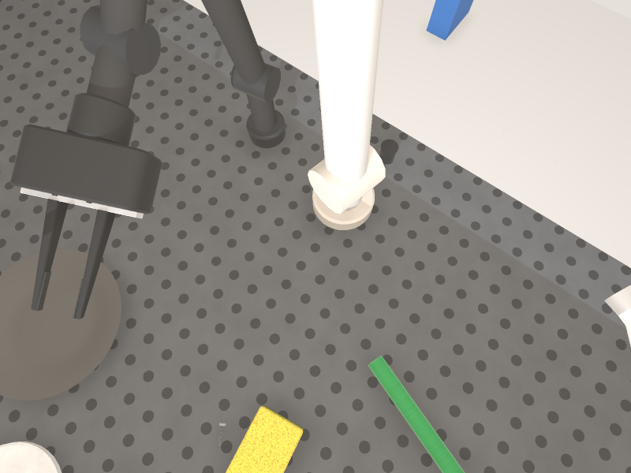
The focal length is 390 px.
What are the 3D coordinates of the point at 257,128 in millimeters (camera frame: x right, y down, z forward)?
(-102, -191, 680)

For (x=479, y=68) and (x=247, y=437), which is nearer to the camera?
(x=247, y=437)

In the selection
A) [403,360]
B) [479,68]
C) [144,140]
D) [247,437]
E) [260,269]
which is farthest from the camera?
[479,68]

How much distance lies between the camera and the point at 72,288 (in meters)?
0.619

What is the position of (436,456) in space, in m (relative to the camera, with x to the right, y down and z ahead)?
(0.163, 0.296, 0.518)

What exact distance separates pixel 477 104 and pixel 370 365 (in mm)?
1279

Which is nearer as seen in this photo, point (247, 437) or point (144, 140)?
point (247, 437)

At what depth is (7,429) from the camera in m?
0.553

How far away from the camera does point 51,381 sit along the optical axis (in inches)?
22.10

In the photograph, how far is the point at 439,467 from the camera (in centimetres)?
52.0

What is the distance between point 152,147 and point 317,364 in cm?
48.8

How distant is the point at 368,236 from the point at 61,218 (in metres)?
0.433

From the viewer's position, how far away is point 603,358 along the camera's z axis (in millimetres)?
582

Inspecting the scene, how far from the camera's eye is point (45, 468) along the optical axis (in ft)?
1.719

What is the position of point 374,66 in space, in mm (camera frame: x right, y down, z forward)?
(57, -165, 375)

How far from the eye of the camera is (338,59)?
1.155 ft

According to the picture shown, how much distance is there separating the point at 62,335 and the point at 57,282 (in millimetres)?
87

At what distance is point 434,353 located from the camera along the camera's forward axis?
585 mm

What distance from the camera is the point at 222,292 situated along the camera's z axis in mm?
619

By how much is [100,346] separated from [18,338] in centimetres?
13.6

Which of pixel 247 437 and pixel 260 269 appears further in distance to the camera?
pixel 260 269

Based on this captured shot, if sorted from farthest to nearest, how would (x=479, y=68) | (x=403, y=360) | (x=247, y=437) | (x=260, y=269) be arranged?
(x=479, y=68)
(x=260, y=269)
(x=403, y=360)
(x=247, y=437)

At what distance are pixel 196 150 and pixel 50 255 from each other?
361mm
